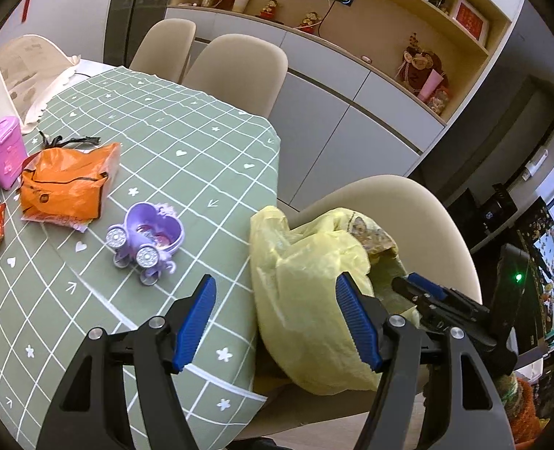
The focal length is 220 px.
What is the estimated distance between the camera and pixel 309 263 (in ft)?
0.599

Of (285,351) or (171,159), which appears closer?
(285,351)

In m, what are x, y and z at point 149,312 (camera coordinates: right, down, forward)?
(-0.121, 0.083, 0.176)

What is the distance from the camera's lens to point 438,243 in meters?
0.283

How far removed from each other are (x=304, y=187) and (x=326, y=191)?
13.6 cm

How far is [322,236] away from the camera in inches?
8.32

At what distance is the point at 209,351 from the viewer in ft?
0.585

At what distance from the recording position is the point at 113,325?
152 mm

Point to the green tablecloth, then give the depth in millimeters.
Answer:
(190, 136), 336 millimeters

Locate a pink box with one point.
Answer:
[3, 151]

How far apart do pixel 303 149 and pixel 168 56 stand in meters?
0.861

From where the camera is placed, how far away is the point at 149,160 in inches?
10.93

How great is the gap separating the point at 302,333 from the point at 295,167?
44.82 inches

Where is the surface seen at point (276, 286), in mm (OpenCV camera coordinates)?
(0, 54, 193)

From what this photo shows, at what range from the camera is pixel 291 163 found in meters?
1.217

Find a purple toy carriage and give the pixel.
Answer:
[147,242]

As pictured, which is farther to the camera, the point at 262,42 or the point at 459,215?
the point at 459,215

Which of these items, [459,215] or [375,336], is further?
[459,215]

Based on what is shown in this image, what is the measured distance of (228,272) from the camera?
23.3 cm

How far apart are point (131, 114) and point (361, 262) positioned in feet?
1.466

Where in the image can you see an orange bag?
(65,183)
